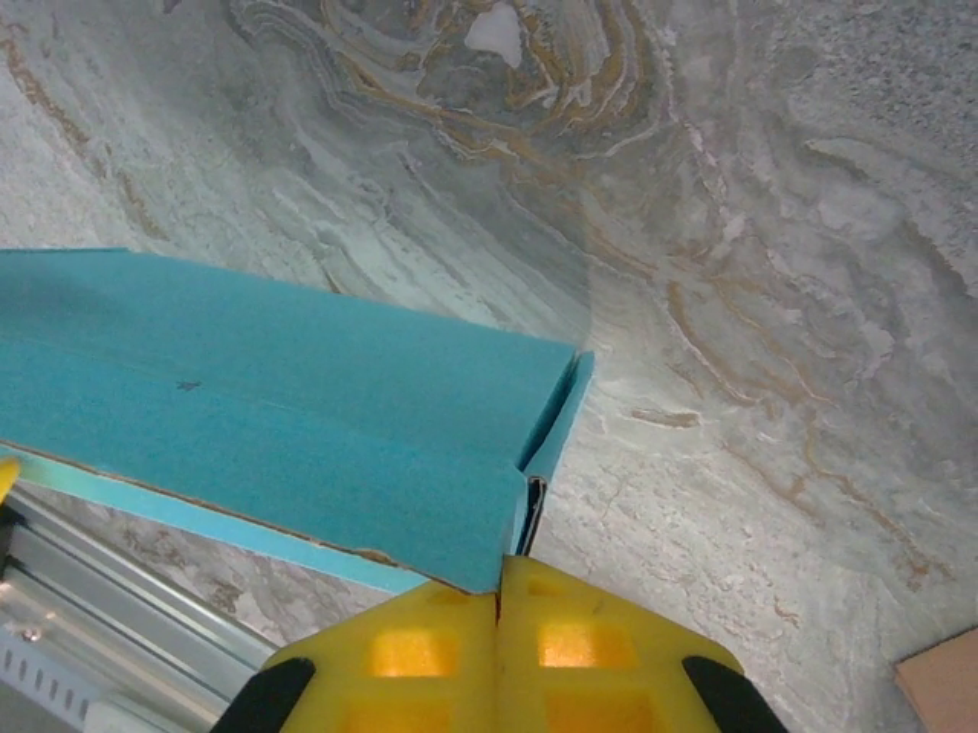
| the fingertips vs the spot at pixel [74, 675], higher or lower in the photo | Higher |
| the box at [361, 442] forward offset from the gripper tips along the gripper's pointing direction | 0.023 metres |
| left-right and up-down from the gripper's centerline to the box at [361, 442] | Left by 0.024 metres, up by 0.014 metres |
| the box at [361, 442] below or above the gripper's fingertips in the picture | Above |
